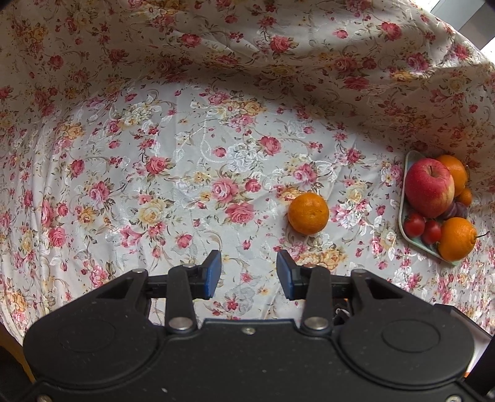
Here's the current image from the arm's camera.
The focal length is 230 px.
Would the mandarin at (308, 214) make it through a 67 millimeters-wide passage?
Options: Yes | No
Yes
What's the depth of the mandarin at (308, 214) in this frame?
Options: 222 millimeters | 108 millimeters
222 millimeters
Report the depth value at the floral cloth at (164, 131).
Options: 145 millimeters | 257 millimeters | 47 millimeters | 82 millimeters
257 millimeters
